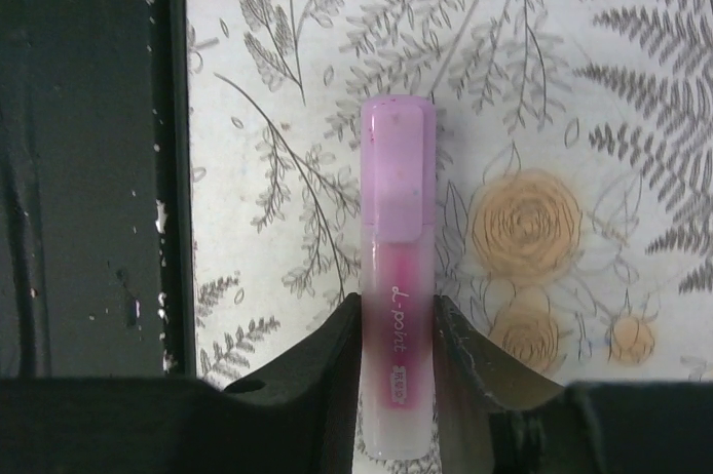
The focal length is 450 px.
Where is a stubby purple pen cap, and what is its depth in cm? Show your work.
Pixel: (398, 117)
Endpoints: (398, 95), (398, 242)
Size in pixels = 242 - 95 = 147 px
Physical size ~ 4.4 cm
Depth = focal length * physical size / size in pixels = 450 * 4.4 / 147 = 13.5 cm
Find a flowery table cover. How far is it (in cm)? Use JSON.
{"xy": [637, 118], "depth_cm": 15.2}
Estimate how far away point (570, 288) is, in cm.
15.7
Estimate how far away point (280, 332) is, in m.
0.153
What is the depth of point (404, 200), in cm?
13.4
